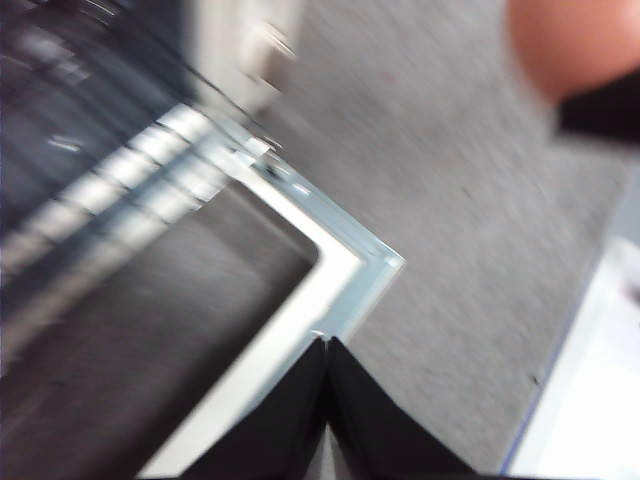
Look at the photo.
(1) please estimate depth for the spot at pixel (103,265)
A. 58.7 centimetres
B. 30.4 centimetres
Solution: B. 30.4 centimetres
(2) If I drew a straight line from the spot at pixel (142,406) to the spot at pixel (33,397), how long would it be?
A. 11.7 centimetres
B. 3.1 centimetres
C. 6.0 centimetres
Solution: C. 6.0 centimetres
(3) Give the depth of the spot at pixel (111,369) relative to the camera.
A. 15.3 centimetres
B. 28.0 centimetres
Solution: B. 28.0 centimetres
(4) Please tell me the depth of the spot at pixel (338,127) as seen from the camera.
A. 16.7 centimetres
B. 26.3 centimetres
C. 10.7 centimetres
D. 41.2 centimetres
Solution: D. 41.2 centimetres
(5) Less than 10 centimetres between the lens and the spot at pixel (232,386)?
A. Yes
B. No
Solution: B. No
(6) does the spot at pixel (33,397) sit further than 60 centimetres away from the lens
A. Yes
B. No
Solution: B. No
